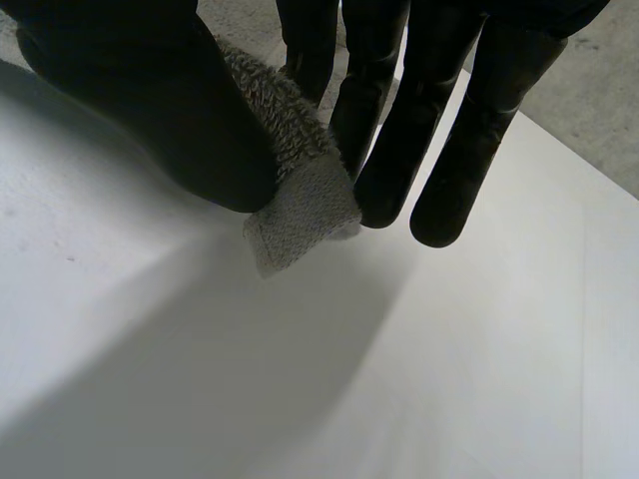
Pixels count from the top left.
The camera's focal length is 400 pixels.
Depth estimate for pixel 489,341, please.
[A] 123 mm
[B] 62 mm
[C] 246 mm
[D] 31 mm
[C] 246 mm

Estimate how far from the lens pixel 576,271 is.
[A] 675 mm
[B] 1334 mm
[C] 342 mm
[D] 2635 mm
[C] 342 mm

When you look at this photo, can you tell me which of the two, pixel 393,244 or pixel 354,366, is positioned farther away from the camera that took it?
[A] pixel 354,366
[B] pixel 393,244
[B] pixel 393,244

Which would the camera see as farther away: pixel 510,381 or pixel 236,396?
[A] pixel 236,396
[B] pixel 510,381
[B] pixel 510,381

Tell me the distance from the viewpoint to pixel 282,421.
[A] 48 mm
[B] 317 mm
[C] 90 mm
[D] 169 mm
[D] 169 mm

How far is pixel 576,271 to pixel 354,366?
[A] 256 mm
[B] 119 mm
[A] 256 mm

How far is it from pixel 393,244 over to pixel 282,421?
[A] 76 mm
[B] 129 mm
[C] 45 mm
[B] 129 mm

